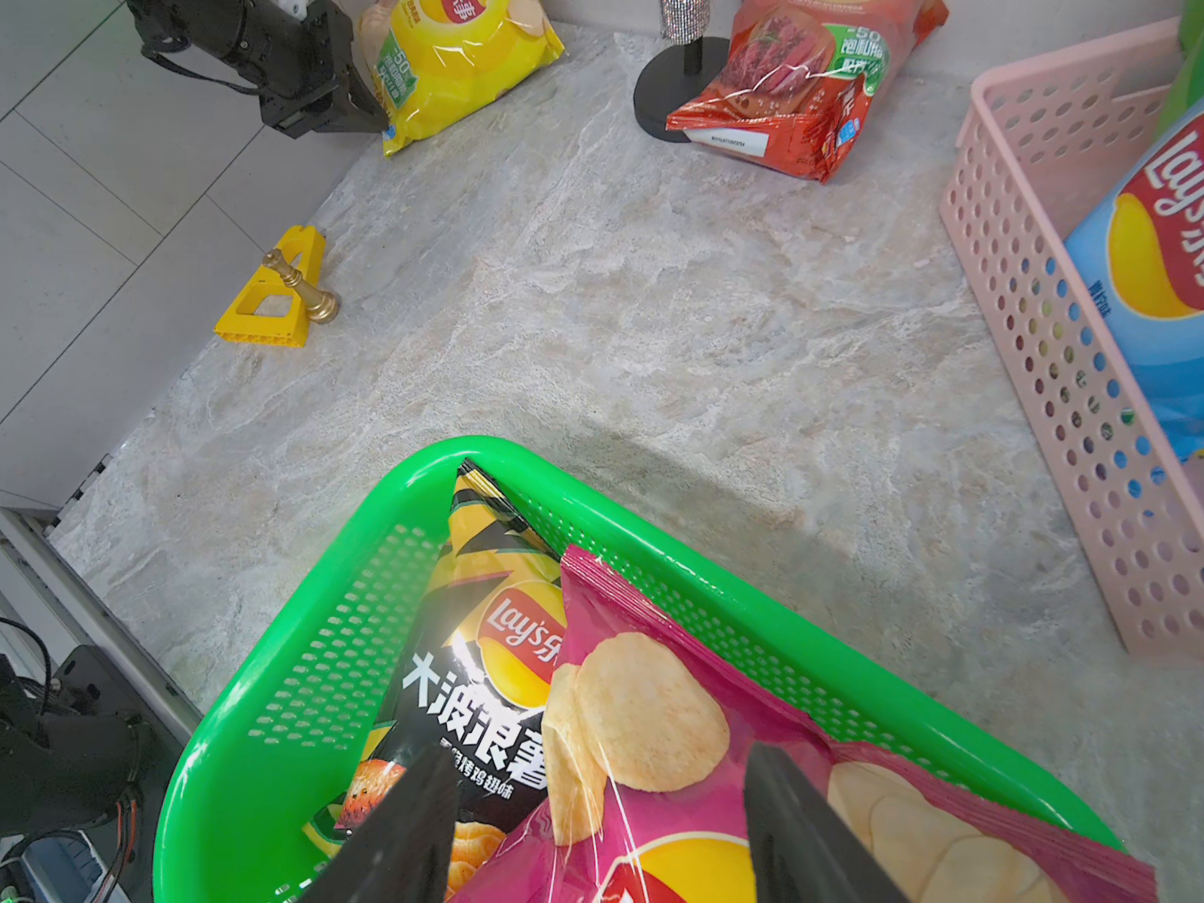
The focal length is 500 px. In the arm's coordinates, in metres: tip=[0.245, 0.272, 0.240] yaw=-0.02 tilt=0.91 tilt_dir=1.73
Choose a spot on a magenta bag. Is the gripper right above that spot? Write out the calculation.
Magenta bag: at (664, 851)
Where the gripper would land: (662, 749)
Offset right in the image ~ 0.000 m
Offset up in the image ~ -0.027 m
Image right, in the arm's axes = (cos(yaw), sin(yaw)) = (cos(-0.02), sin(-0.02)) = (1.000, -0.020)
Image up, in the arm's axes = (-sin(yaw), cos(yaw)) = (0.020, 1.000)
Move = offset right * image right + offset up * image up = 0.000 * (1.000, -0.020) + (-0.027) * (0.020, 1.000) = (-0.001, -0.027) m
Goal = tip + move = (0.245, 0.272) + (-0.001, -0.027) = (0.244, 0.245) m
Length of the move = sqrt((-0.001)**2 + (-0.027)**2) = 0.027 m
Lined up (within 0.02 m)? 0.027 >= 0.02, so no
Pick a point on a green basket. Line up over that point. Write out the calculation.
Green basket: at (272, 750)
Where the gripper would land: (662, 749)
Offset right in the image ~ -0.224 m
Offset up in the image ~ -0.005 m
Image right, in the arm's axes = (cos(yaw), sin(yaw)) = (cos(-0.02), sin(-0.02)) = (1.000, -0.020)
Image up, in the arm's axes = (-sin(yaw), cos(yaw)) = (0.020, 1.000)
Move = offset right * image right + offset up * image up = -0.224 * (1.000, -0.020) + (-0.005) * (0.020, 1.000) = (-0.224, -0.001) m
Goal = tip + move = (0.245, 0.272) + (-0.224, -0.001) = (0.021, 0.271) m
Length of the move = sqrt((-0.224)**2 + (-0.001)**2) = 0.224 m
Lined up already (within 0.02 m)? 0.224 >= 0.02, so no
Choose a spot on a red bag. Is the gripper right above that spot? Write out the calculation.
Red bag: at (814, 58)
Where the gripper would land: (662, 749)
Offset right in the image ~ 0.120 m
Offset up in the image ~ 0.397 m
Image right, in the arm's axes = (cos(yaw), sin(yaw)) = (cos(-0.02), sin(-0.02)) = (1.000, -0.020)
Image up, in the arm's axes = (-sin(yaw), cos(yaw)) = (0.020, 1.000)
Move = offset right * image right + offset up * image up = 0.120 * (1.000, -0.020) + 0.397 * (0.020, 1.000) = (0.128, 0.395) m
Goal = tip + move = (0.245, 0.272) + (0.128, 0.395) = (0.373, 0.667) m
Length of the move = sqrt(0.128**2 + 0.395**2) = 0.415 m
Lined up (within 0.02 m)? 0.415 >= 0.02, so no
